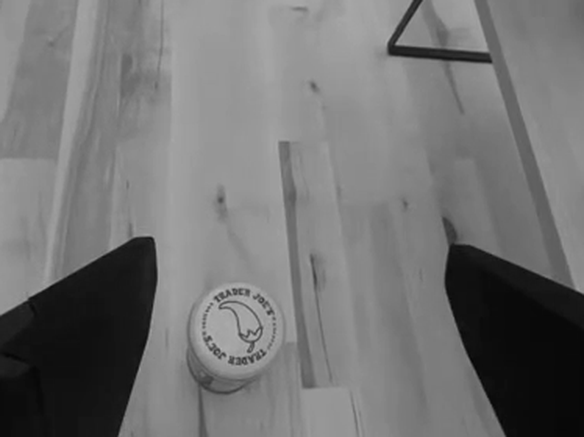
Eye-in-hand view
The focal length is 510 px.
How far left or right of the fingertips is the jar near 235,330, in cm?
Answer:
Probably 2.2 centimetres left.
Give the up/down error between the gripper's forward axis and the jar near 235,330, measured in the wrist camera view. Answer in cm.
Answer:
Offset is 10.2 centimetres down.
